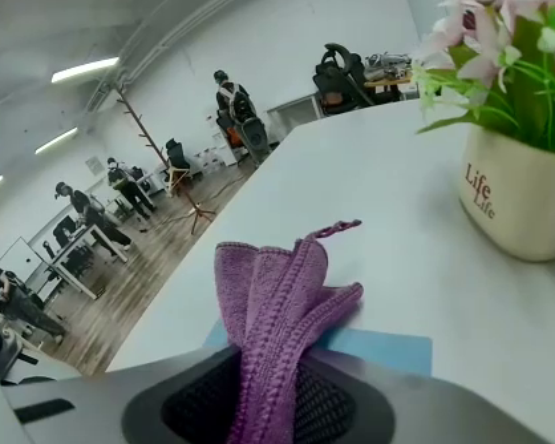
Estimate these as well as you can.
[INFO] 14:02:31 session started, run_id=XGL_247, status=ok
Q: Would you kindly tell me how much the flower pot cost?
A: I'm sorry, but the photo doesn't show what the flower pot cost.
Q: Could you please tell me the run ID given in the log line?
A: The run ID in the log line is XGL_247.
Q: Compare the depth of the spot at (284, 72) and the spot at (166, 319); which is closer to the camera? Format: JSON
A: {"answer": "spot at (166, 319)"}
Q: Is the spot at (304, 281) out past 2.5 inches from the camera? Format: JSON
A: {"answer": true}
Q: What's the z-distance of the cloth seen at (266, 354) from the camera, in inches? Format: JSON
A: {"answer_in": 3.2}
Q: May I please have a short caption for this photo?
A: Gripper holding a purple cloth over a white table
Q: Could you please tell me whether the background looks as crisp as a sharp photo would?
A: No, the background looks rather soft and lacks fine detail.
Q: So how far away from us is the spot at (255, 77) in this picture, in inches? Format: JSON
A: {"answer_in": 134.6}
